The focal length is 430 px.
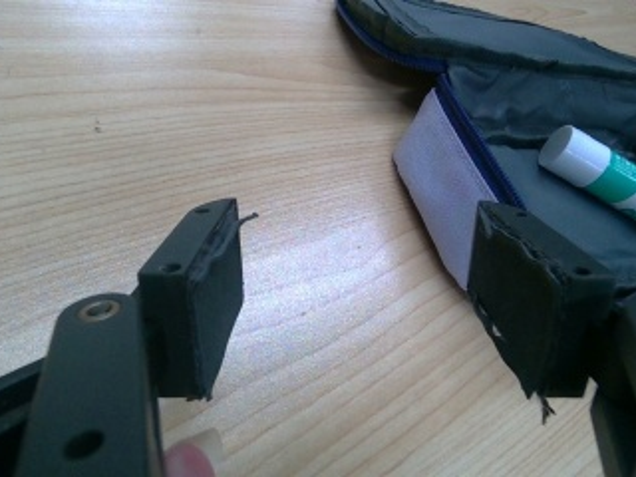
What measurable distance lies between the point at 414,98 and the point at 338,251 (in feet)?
0.392

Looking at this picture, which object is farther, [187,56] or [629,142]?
[629,142]

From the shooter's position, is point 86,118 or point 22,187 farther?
point 86,118

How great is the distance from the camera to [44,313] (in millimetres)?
127

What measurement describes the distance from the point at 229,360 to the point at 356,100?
149 mm

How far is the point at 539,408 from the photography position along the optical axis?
0.168 meters

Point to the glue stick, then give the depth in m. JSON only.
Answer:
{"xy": [627, 183], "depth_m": 0.226}

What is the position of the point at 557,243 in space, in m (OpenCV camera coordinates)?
(0.047, 0.001, 0.083)

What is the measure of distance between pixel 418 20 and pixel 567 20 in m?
0.255

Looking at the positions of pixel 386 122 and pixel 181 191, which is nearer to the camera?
pixel 181 191

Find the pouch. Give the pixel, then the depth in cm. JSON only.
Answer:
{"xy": [507, 120], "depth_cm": 24.3}

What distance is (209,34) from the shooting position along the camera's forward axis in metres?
0.210

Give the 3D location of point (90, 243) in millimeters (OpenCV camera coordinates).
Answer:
(-74, 2, 141)

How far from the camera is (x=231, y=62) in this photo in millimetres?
206

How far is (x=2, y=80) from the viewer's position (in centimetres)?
16.0

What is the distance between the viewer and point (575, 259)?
7.7cm

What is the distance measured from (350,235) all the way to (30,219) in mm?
113

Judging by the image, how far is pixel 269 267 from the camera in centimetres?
15.9

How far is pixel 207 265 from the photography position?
8.1 centimetres
